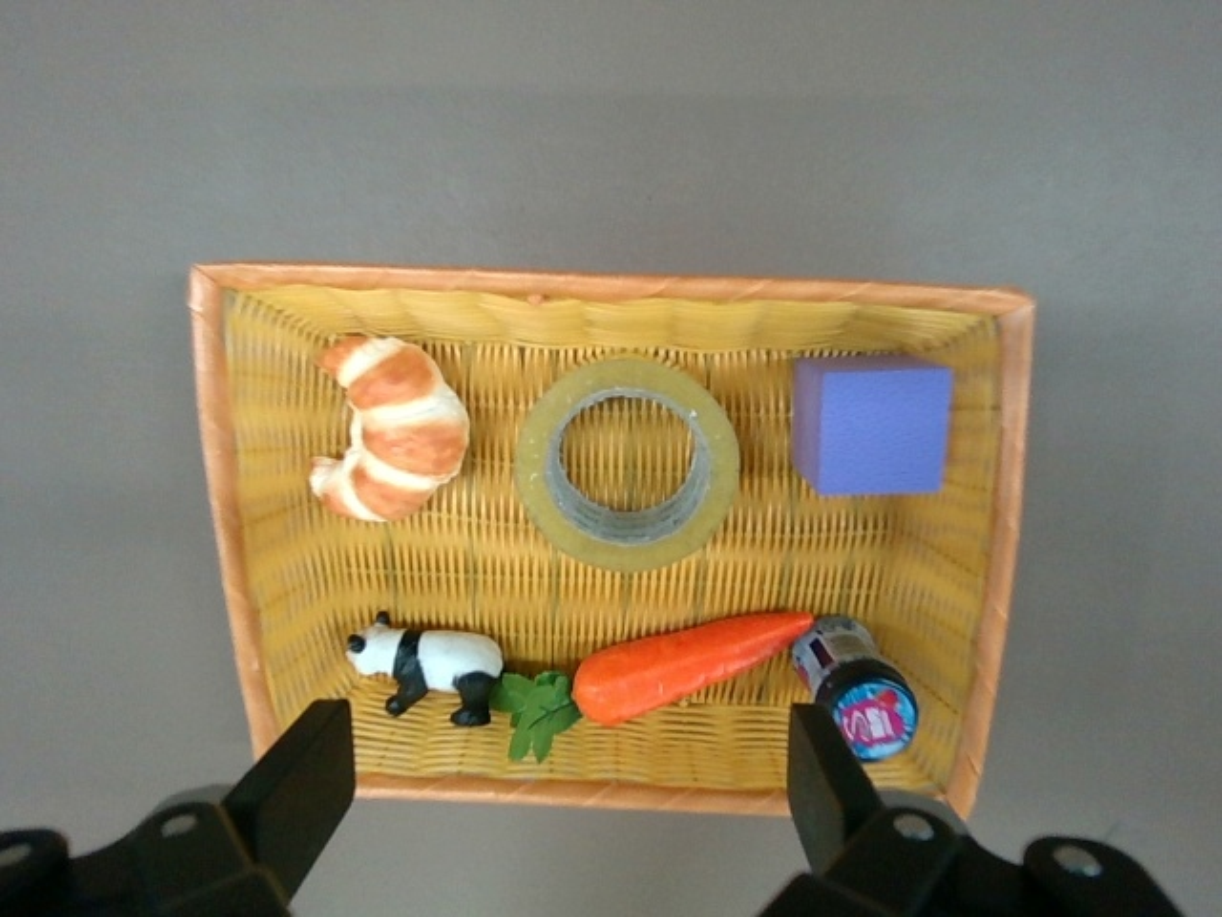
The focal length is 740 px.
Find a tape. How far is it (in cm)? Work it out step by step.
Location: (617, 539)
Opposite edges: (551, 388), (705, 542)
Apparent size = √((705 − 551)² + (542 − 388)²) = 218 px
Physical size ≈ 11.0 cm
Depth = focal length × physical size ÷ apparent size = 740 × 11.0 ÷ 218 = 37.3 cm
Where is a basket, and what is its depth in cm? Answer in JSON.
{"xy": [919, 564], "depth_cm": 41.4}
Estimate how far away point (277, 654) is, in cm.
40.3
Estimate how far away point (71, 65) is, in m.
0.38
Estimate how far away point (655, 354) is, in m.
0.41
